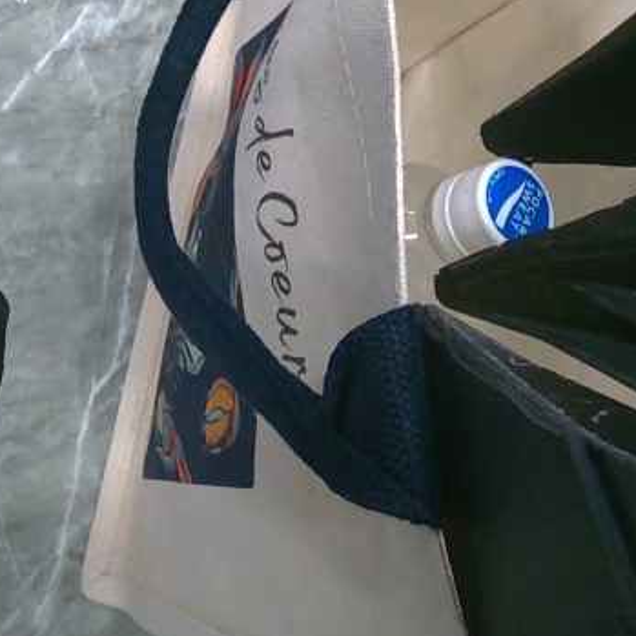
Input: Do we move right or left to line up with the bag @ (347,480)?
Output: right
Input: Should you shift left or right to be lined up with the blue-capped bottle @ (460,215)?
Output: right
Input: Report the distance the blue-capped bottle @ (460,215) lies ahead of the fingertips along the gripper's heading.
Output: ~5.5 cm
